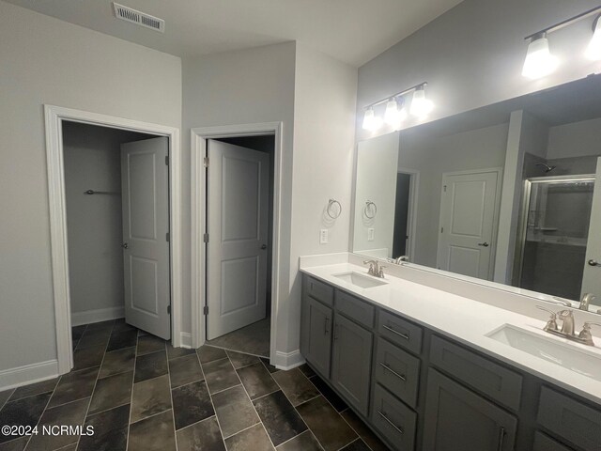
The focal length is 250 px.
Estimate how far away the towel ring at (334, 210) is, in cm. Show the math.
Edges: (332, 198), (332, 219)
True span ≈ 19.2 cm
Span in pixels = 219 - 198 = 21 px
Depth = focal length · true span / span in pixels = 250 · 19.2 / 21 = 228.6 cm
